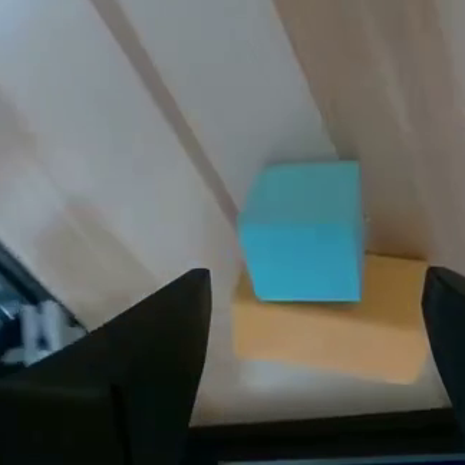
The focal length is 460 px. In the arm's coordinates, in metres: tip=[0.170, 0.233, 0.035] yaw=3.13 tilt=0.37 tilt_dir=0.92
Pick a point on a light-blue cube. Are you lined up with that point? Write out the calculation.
Light-blue cube: at (303, 230)
Where the gripper would land: (328, 258)
Error right in the picture: about -0.006 m
Error up in the picture: about 0.007 m
Picture right, in the arm's axes = (cos(yaw), sin(yaw)) = (cos(3.13), sin(3.13)) = (-1.000, 0.012)
Picture up, in the arm's axes = (-sin(yaw), cos(yaw)) = (-0.012, -1.000)
Move = error right * picture right + error up * picture up = -0.006 * (-1.000, 0.012) + 0.007 * (-0.012, -1.000) = (0.006, -0.007) m
New position = tip + move = (0.170, 0.233) + (0.006, -0.007) = (0.176, 0.226) m
Distance to move = sqrt(0.006^2 + (-0.007)^2) = 0.009 m
Lined up (within 0.02 m)? 0.009 < 0.02, so yes
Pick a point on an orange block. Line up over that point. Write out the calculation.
Orange block: at (335, 329)
Where the gripper would land: (328, 258)
Error right in the picture: about 0.004 m
Error up in the picture: about -0.029 m
Picture right, in the arm's axes = (cos(yaw), sin(yaw)) = (cos(3.13), sin(3.13)) = (-1.000, 0.012)
Picture up, in the arm's axes = (-sin(yaw), cos(yaw)) = (-0.012, -1.000)
Move = error right * picture right + error up * picture up = 0.004 * (-1.000, 0.012) + (-0.029) * (-0.012, -1.000) = (-0.004, 0.029) m
New position = tip + move = (0.170, 0.233) + (-0.004, 0.029) = (0.166, 0.262) m
Distance to move = sqrt((-0.004)^2 + 0.029^2) = 0.029 m
Lined up before the move (within 0.02 m)? 0.029 >= 0.02, so no
